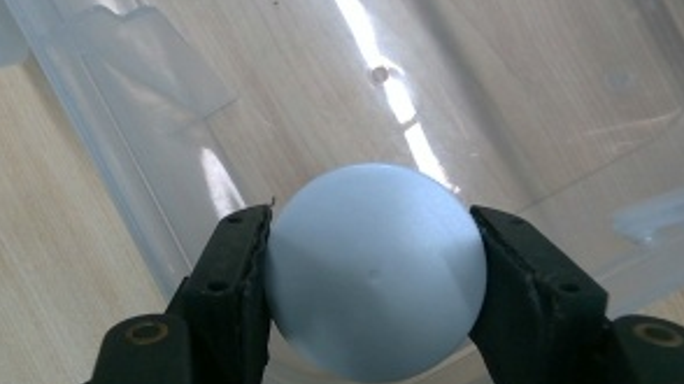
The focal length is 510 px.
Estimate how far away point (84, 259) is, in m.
0.200
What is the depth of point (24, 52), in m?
0.145
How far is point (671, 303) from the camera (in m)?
0.193
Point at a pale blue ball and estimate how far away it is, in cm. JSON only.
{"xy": [373, 273], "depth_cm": 8.2}
